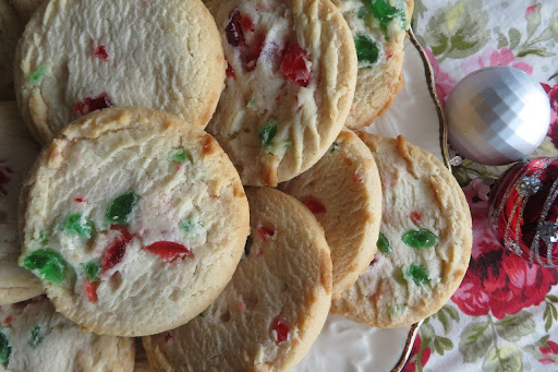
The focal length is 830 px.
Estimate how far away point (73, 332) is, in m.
0.25
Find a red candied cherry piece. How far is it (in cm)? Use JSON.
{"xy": [169, 250], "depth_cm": 23.5}
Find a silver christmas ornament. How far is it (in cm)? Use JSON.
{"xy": [497, 116], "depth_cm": 29.4}
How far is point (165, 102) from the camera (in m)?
0.25
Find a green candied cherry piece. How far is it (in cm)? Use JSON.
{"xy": [46, 264], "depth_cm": 23.1}
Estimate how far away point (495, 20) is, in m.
0.34
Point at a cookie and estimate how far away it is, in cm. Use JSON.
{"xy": [132, 222], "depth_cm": 23.3}
